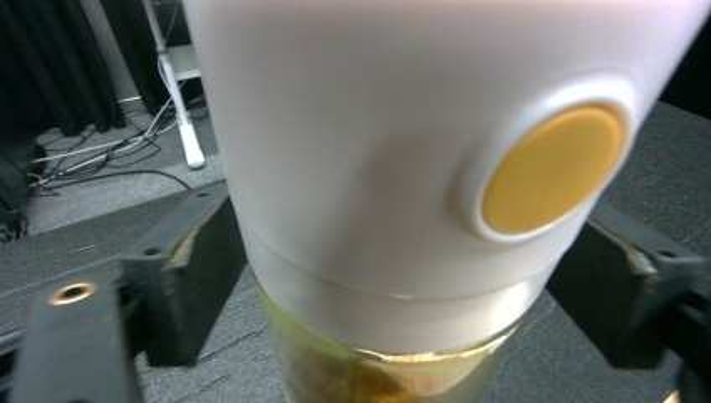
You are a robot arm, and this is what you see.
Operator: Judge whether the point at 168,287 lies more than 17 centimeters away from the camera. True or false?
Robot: false
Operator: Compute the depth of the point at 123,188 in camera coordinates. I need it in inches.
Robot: 66.8 inches
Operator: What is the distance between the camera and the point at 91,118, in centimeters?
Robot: 202.3 centimeters
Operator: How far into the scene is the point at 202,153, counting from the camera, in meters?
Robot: 1.861 meters
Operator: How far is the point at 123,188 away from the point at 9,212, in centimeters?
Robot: 42.3 centimeters
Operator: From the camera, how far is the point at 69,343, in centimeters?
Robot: 5.4 centimeters
